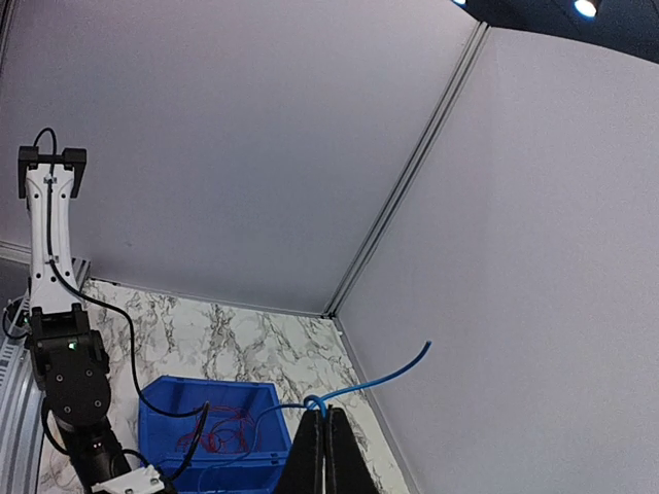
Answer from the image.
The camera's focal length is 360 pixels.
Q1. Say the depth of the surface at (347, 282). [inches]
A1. Approximately 42.0 in.

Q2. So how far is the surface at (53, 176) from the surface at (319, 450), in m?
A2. Approximately 0.419 m.

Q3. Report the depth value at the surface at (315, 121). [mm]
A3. Approximately 782 mm.

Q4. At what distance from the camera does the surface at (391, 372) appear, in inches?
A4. Approximately 32.5 in.

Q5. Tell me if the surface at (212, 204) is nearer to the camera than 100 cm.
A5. Yep.

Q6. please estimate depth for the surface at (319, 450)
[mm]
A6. Approximately 72 mm.

